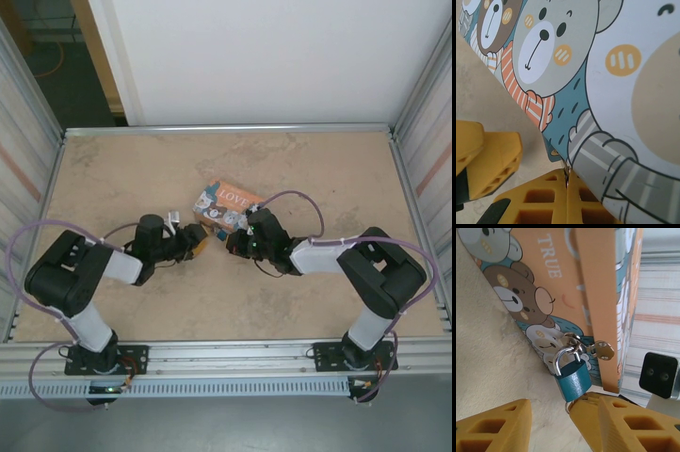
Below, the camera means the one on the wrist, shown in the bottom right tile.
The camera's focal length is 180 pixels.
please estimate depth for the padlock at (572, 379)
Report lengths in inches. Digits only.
4.9

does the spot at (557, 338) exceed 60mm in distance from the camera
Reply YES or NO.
YES

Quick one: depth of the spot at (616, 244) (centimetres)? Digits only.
6.0

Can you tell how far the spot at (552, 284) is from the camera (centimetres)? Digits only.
8.7

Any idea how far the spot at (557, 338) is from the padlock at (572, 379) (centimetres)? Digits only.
3.0

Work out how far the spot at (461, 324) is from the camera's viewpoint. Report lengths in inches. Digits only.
3.6

